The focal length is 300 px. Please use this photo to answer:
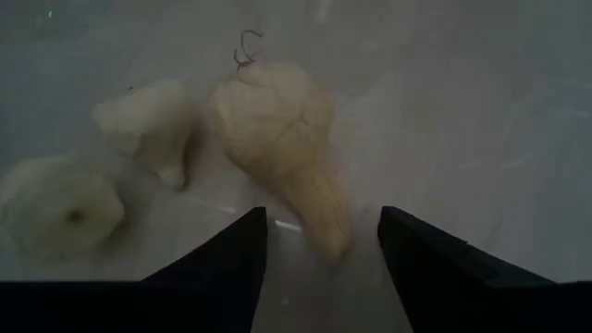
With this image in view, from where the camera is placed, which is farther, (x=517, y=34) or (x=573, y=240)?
(x=517, y=34)

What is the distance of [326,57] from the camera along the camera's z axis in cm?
12.4

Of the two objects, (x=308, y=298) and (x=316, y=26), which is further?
(x=316, y=26)

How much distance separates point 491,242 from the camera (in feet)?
0.306

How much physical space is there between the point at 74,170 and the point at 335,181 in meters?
0.085

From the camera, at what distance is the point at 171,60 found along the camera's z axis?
0.426 ft

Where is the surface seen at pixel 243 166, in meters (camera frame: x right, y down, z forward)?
(-0.016, 0.000, 0.087)

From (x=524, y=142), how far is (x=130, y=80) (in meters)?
0.154

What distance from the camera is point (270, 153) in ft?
0.273

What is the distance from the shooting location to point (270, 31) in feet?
0.427

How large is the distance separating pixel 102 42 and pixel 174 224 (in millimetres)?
94

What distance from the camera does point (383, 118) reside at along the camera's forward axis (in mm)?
109

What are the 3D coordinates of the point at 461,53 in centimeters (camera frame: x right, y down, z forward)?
(6.5, -4.6, 11.9)

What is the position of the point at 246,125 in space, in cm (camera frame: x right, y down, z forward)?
(-1.4, -1.1, 8.0)

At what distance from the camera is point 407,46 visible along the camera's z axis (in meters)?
0.122

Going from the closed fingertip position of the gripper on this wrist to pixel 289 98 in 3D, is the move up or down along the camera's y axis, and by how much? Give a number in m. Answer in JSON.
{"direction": "up", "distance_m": 0.038}

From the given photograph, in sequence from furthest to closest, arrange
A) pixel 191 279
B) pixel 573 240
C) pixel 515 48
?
1. pixel 515 48
2. pixel 573 240
3. pixel 191 279

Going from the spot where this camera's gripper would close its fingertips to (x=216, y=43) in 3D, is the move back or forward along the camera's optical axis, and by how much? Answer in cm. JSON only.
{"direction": "forward", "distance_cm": 2.1}

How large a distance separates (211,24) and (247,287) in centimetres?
11.3

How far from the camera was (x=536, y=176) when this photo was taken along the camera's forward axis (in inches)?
3.82

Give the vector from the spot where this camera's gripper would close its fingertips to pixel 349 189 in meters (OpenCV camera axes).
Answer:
(0.007, -0.011, -0.007)

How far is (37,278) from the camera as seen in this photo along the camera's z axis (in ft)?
0.353

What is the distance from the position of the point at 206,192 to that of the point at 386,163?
0.212 ft

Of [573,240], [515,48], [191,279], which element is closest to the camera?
[191,279]

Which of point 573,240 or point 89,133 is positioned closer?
point 573,240

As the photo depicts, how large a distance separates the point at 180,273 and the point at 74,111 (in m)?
0.107

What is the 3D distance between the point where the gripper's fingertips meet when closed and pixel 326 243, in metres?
0.018
